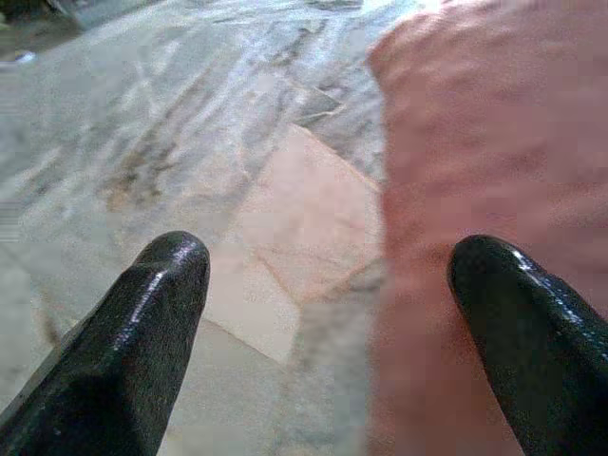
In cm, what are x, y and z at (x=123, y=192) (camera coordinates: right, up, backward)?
(-34.8, 7.0, -72.5)

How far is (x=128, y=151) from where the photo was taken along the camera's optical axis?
31.72 inches

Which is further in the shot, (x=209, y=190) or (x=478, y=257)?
(x=209, y=190)

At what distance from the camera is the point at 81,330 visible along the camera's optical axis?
0.201ft

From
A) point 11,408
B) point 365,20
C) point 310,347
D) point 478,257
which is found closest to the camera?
point 11,408

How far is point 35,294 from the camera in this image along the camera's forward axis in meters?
0.598

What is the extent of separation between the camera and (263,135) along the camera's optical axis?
0.748 metres

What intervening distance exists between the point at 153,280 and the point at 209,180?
0.650 meters

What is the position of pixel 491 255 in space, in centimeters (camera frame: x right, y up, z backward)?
(4.1, -0.6, -8.5)

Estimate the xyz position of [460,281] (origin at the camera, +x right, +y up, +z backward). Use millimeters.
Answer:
(38, -13, -96)

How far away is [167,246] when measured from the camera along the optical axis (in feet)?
0.285

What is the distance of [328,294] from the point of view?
505 mm

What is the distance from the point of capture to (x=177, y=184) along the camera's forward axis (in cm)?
70.6

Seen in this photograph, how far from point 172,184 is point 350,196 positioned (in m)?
0.335

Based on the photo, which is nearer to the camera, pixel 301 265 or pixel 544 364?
pixel 544 364

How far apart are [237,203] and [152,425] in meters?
0.586

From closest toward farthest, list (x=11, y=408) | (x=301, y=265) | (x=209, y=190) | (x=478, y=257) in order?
(x=11, y=408), (x=478, y=257), (x=301, y=265), (x=209, y=190)

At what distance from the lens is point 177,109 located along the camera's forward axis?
0.867 meters

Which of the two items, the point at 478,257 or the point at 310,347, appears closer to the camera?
the point at 478,257

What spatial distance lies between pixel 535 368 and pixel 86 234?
2.419ft

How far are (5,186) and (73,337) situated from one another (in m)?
0.971

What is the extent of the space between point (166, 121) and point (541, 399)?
0.898 metres

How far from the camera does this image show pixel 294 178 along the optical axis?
0.653 metres
